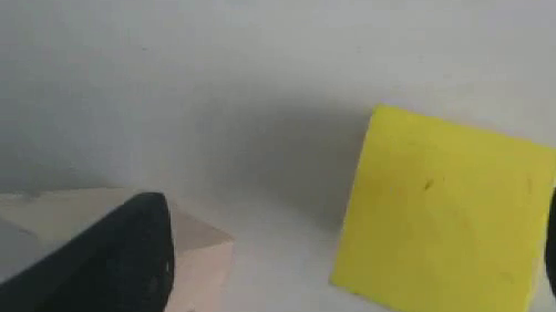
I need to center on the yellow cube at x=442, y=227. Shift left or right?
Hmm, right.
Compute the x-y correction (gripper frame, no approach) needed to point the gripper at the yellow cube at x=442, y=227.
It's 2.5 centimetres right and 2.5 centimetres down.
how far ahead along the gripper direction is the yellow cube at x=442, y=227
Still 3.5 centimetres.
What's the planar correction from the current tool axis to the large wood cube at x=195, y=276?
You'd move 6.7 centimetres left and 8.8 centimetres down.
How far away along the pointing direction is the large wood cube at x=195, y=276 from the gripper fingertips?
Estimated 9.0 centimetres.
